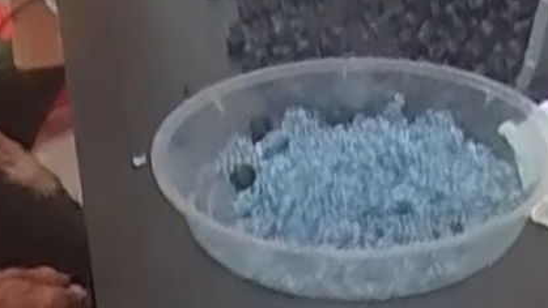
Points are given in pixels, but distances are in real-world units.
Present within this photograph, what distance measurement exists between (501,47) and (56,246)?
40.0cm

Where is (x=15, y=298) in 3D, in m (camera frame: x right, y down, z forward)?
(-0.200, 0.112, 0.733)

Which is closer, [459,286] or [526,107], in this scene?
[459,286]

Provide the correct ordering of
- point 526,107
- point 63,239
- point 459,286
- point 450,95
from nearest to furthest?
point 459,286 < point 526,107 < point 450,95 < point 63,239

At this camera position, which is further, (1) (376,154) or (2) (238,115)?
(2) (238,115)

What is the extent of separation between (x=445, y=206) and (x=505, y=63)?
207 mm

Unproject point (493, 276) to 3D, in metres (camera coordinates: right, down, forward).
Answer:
(0.118, 0.066, 0.521)

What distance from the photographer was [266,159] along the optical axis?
24.16 inches

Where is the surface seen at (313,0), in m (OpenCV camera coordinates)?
(0.037, -0.144, 0.905)

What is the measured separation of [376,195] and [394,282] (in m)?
0.057

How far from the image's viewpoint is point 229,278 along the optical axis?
1.612 feet

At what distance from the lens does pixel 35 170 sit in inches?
39.58

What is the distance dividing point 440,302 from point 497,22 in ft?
0.981

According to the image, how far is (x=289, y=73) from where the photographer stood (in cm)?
68.2

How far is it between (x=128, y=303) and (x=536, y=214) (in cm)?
23.4

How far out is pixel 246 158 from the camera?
61.2 centimetres

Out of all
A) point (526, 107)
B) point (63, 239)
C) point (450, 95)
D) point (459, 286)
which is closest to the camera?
point (459, 286)

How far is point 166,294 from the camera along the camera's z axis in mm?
481

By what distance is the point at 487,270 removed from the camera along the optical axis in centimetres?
52.1

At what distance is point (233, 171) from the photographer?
61.3cm

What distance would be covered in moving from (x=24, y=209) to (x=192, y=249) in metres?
0.412

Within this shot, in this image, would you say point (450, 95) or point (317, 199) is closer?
point (317, 199)

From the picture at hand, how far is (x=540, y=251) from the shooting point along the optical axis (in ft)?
1.756
